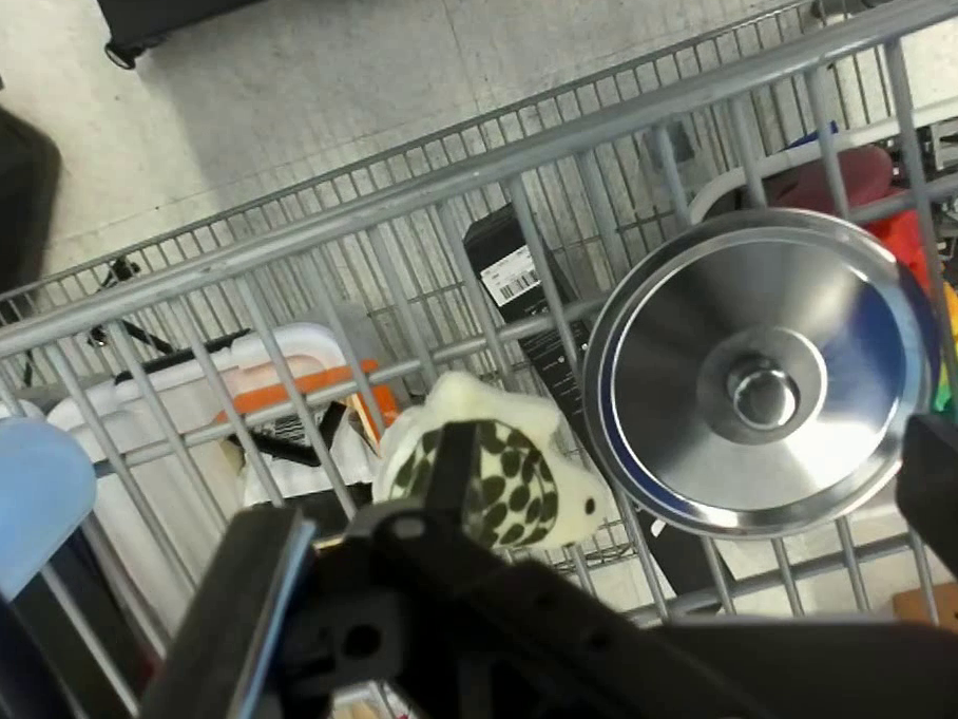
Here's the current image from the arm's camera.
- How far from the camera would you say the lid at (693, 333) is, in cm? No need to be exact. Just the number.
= 21
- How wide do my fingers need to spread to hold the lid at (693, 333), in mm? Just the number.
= 90
